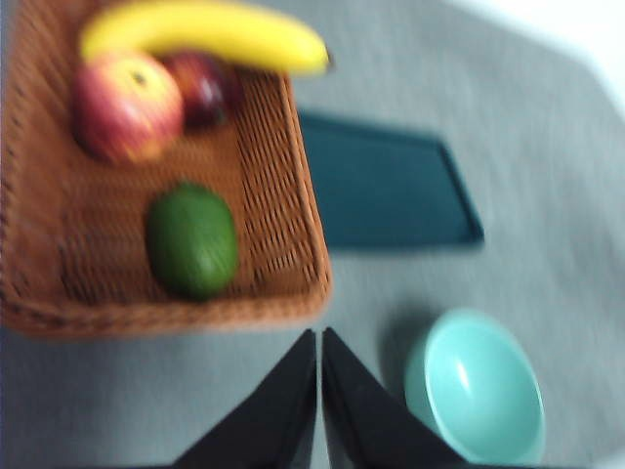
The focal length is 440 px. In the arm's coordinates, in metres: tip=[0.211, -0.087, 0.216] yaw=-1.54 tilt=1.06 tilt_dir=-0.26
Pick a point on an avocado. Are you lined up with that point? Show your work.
Avocado: at (192, 240)
Going straight down, the gripper lands at: (170, 461)
Offset right in the picture ≈ -0.022 m (as if seen from straight overhead; perspective puts the point's pixel right of the landing spot)
Offset up in the picture ≈ 0.111 m
Picture right, in the arm's axes = (cos(yaw), sin(yaw)) = (cos(-1.54), sin(-1.54)) = (0.031, -1.000)
Picture up, in the arm's axes = (-sin(yaw), cos(yaw)) = (1.000, 0.031)
Move = offset right * picture right + offset up * picture up = -0.022 * (0.031, -1.000) + 0.111 * (1.000, 0.031) = (0.110, 0.025) m
Goal = tip + move = (0.211, -0.087) + (0.110, 0.025) = (0.321, -0.062) m
Length of the move = sqrt(0.110^2 + 0.025^2) = 0.113 m
Lined up (within 0.02 m)? 0.113 >= 0.02, so no
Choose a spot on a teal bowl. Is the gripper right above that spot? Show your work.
Teal bowl: at (476, 384)
Going straight down, the gripper lands at: (170, 461)
Offset right in the picture ≈ 0.254 m
Offset up in the picture ≈ 0.078 m
Picture right, in the arm's axes = (cos(yaw), sin(yaw)) = (cos(-1.54), sin(-1.54)) = (0.031, -1.000)
Picture up, in the arm's axes = (-sin(yaw), cos(yaw)) = (1.000, 0.031)
Move = offset right * picture right + offset up * picture up = 0.254 * (0.031, -1.000) + 0.078 * (1.000, 0.031) = (0.086, -0.252) m
Goal = tip + move = (0.211, -0.087) + (0.086, -0.252) = (0.297, -0.339) m
Length of the move = sqrt(0.086^2 + (-0.252)^2) = 0.266 m
Lined up (within 0.02 m)? 0.266 >= 0.02, so no
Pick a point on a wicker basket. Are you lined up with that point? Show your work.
Wicker basket: at (284, 176)
Going straight down, the gripper lands at: (170, 461)
Offset right in the picture ≈ 0.038 m
Offset up in the picture ≈ 0.196 m
Picture right, in the arm's axes = (cos(yaw), sin(yaw)) = (cos(-1.54), sin(-1.54)) = (0.031, -1.000)
Picture up, in the arm's axes = (-sin(yaw), cos(yaw)) = (1.000, 0.031)
Move = offset right * picture right + offset up * picture up = 0.038 * (0.031, -1.000) + 0.196 * (1.000, 0.031) = (0.197, -0.032) m
Goal = tip + move = (0.211, -0.087) + (0.197, -0.032) = (0.408, -0.119) m
Length of the move = sqrt(0.197^2 + (-0.032)^2) = 0.200 m
Lined up (within 0.02 m)? 0.200 >= 0.02, so no
